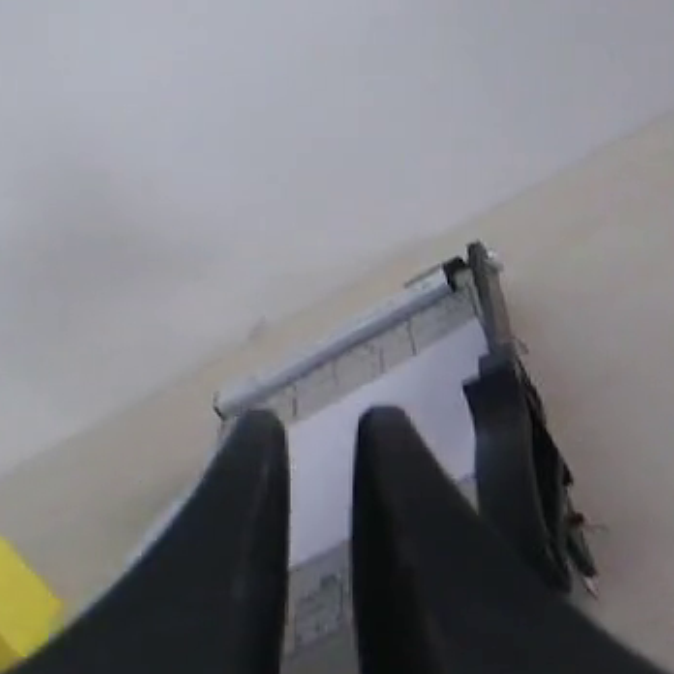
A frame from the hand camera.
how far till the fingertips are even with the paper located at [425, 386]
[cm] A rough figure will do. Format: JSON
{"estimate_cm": 32}
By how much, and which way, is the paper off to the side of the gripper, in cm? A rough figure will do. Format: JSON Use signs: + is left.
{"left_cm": -6}
